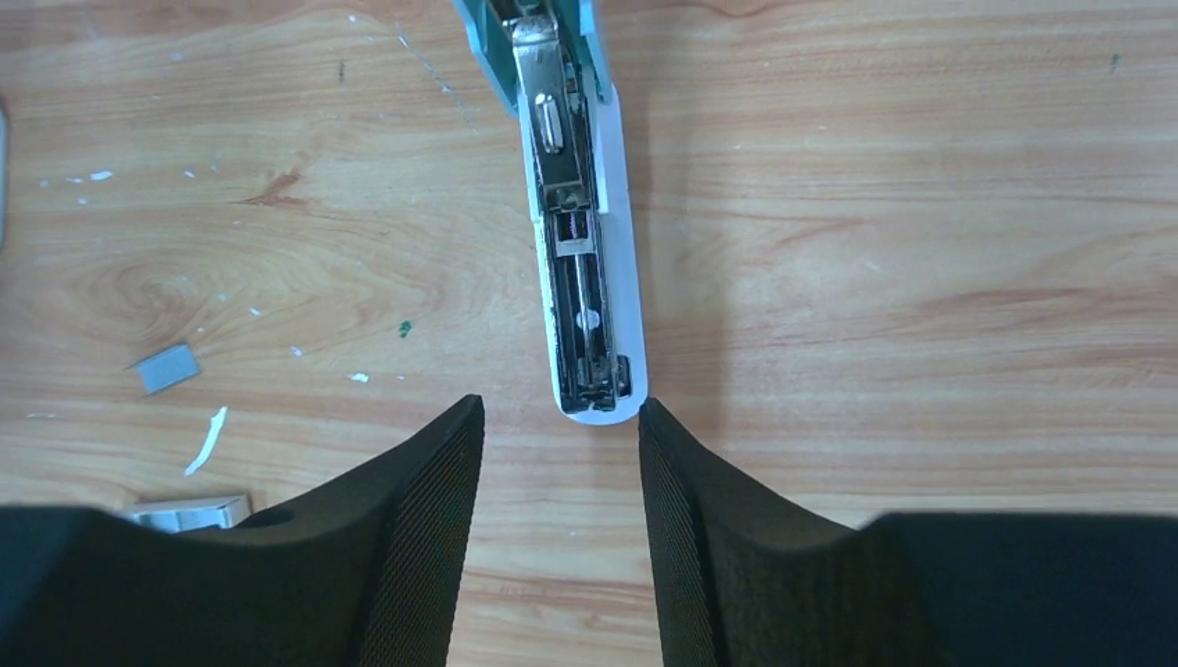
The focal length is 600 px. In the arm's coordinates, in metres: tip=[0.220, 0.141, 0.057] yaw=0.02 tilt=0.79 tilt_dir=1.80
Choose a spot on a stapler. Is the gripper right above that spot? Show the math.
Stapler: pixel (538, 42)
Spot straight below the gripper: (581, 389)
Gap right in the picture ≈ -0.003 m
Gap up in the picture ≈ 0.085 m
Picture right, in the arm's axes = (cos(yaw), sin(yaw)) = (cos(0.02), sin(0.02)) = (1.000, 0.020)
Picture up, in the arm's axes = (-sin(yaw), cos(yaw)) = (-0.020, 1.000)
Move = gap right × picture right + gap up × picture up = -0.003 × (1.000, 0.020) + 0.085 × (-0.020, 1.000) = (-0.005, 0.085) m
New position = tip + move = (0.220, 0.141) + (-0.005, 0.085) = (0.215, 0.226) m
Length of the move = √((-0.005)² + 0.085²) = 0.085 m
Lined up (within 0.02 m)? 0.085 ≥ 0.02, so no
